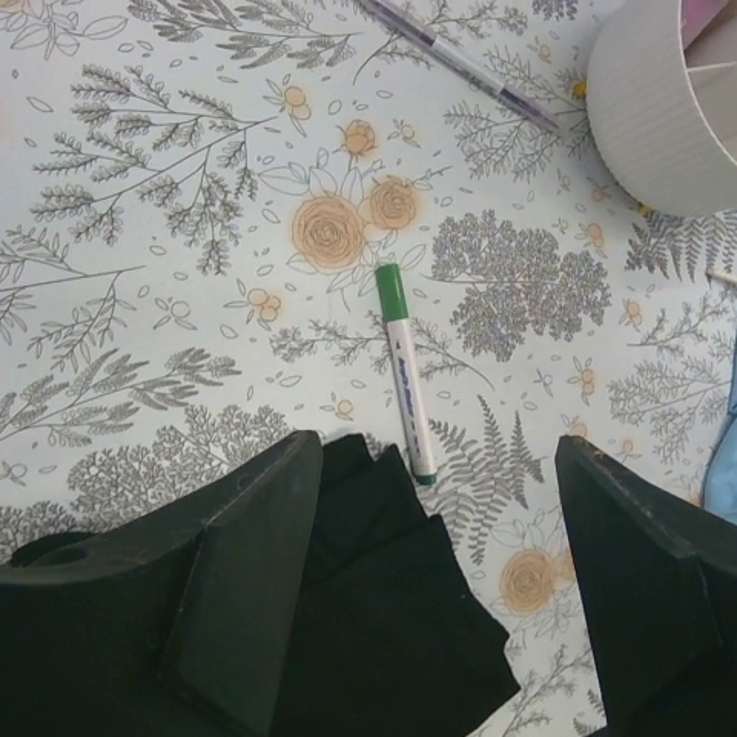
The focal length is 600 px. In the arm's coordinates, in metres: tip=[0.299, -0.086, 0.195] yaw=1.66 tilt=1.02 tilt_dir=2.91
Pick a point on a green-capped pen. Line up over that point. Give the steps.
Green-capped pen: pixel (404, 373)
Where the gripper would land: (281, 427)
Error right in the image ~ 0.064 m
Error up in the image ~ 0.028 m
Image right, in the arm's axes = (cos(yaw), sin(yaw)) = (cos(1.66), sin(1.66)) = (-0.089, 0.996)
Image up, in the arm's axes = (-sin(yaw), cos(yaw)) = (-0.996, -0.089)
Move = error right * image right + error up * image up = 0.064 * (-0.089, 0.996) + 0.028 * (-0.996, -0.089) = (-0.034, 0.061) m
Goal = tip + move = (0.299, -0.086) + (-0.034, 0.061) = (0.265, -0.025) m
Length of the move = sqrt((-0.034)**2 + 0.061**2) = 0.070 m
Already lined up (within 0.02 m)? 0.070 >= 0.02, so no
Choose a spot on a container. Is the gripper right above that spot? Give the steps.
Container: pixel (654, 138)
Where the gripper would land: (281, 427)
Error right in the image ~ 0.187 m
Error up in the image ~ 0.162 m
Image right, in the arm's axes = (cos(yaw), sin(yaw)) = (cos(1.66), sin(1.66)) = (-0.089, 0.996)
Image up, in the arm's axes = (-sin(yaw), cos(yaw)) = (-0.996, -0.089)
Move = error right * image right + error up * image up = 0.187 * (-0.089, 0.996) + 0.162 * (-0.996, -0.089) = (-0.178, 0.172) m
Goal = tip + move = (0.299, -0.086) + (-0.178, 0.172) = (0.121, 0.086) m
Length of the move = sqrt((-0.178)**2 + 0.172**2) = 0.248 m
Lined up (within 0.02 m)? 0.248 >= 0.02, so no
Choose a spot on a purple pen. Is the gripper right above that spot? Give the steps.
Purple pen: pixel (462, 63)
Where the gripper would land: (281, 427)
Error right in the image ~ 0.095 m
Error up in the image ~ 0.209 m
Image right, in the arm's axes = (cos(yaw), sin(yaw)) = (cos(1.66), sin(1.66)) = (-0.089, 0.996)
Image up, in the arm's axes = (-sin(yaw), cos(yaw)) = (-0.996, -0.089)
Move = error right * image right + error up * image up = 0.095 * (-0.089, 0.996) + 0.209 * (-0.996, -0.089) = (-0.217, 0.076) m
Goal = tip + move = (0.299, -0.086) + (-0.217, 0.076) = (0.082, -0.010) m
Length of the move = sqrt((-0.217)**2 + 0.076**2) = 0.230 m
Lined up (within 0.02 m)? 0.230 >= 0.02, so no
